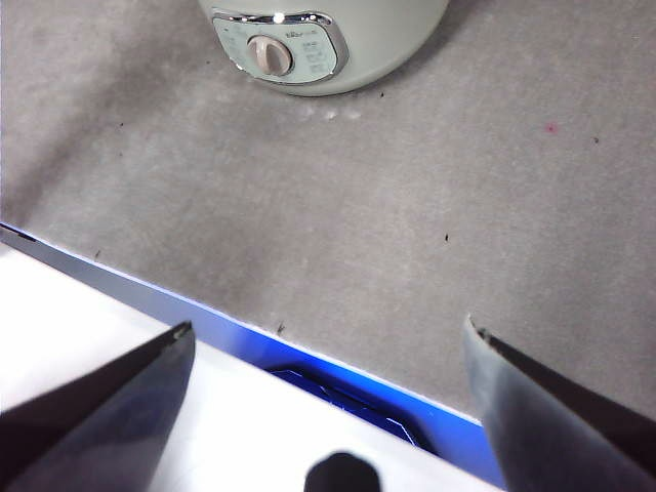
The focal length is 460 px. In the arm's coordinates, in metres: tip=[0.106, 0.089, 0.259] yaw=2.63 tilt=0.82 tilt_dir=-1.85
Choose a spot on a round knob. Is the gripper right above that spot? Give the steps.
Round knob: pixel (270, 53)
Spot straight below the gripper: (413, 417)
Gap right in the image: about -0.093 m
Gap up in the image: about 0.276 m
Image right, in the arm's axes = (cos(yaw), sin(yaw)) = (cos(2.63), sin(2.63)) = (-0.872, 0.490)
Image up, in the arm's axes = (-sin(yaw), cos(yaw)) = (-0.490, -0.872)
Move = gap right * image right + gap up * image up = -0.093 * (-0.872, 0.490) + 0.276 * (-0.490, -0.872) = (-0.054, -0.286) m
Target = tip + move = (0.106, 0.089) + (-0.054, -0.286) = (0.052, -0.197) m
Length of the move = sqrt((-0.054)^2 + (-0.286)^2) = 0.291 m
Lined up (within 0.02 m)? 0.291 >= 0.02, so no
